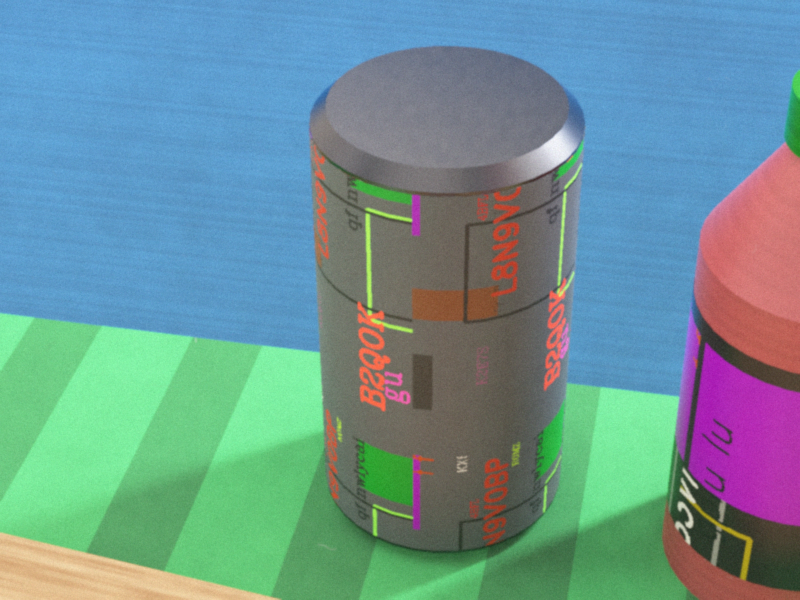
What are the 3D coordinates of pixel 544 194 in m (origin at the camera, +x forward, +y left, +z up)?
(0.365, -0.033, 0.024)

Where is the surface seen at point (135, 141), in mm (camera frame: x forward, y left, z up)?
(784, 130, 78)

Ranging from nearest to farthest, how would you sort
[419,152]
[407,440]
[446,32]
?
[419,152]
[407,440]
[446,32]

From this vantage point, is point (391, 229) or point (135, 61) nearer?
point (391, 229)

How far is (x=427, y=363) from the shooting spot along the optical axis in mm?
385

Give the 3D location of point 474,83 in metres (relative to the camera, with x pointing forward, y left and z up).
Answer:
(0.387, -0.018, 0.053)

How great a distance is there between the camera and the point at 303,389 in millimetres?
484

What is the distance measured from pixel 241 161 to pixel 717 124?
22.9cm

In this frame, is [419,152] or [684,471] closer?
[419,152]

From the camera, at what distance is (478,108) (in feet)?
1.24

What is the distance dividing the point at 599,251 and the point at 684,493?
0.37 metres

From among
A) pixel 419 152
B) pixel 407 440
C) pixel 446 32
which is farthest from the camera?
pixel 446 32

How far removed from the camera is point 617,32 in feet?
2.29

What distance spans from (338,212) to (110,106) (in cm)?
42.7

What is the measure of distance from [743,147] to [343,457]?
14.13 inches

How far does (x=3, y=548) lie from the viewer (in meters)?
0.43

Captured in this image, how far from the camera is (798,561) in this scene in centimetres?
39.1

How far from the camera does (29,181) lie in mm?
812

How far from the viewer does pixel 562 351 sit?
40.6 centimetres

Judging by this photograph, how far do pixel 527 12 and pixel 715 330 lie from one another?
14.01 inches

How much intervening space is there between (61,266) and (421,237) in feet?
1.68

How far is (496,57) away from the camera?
1.303 ft
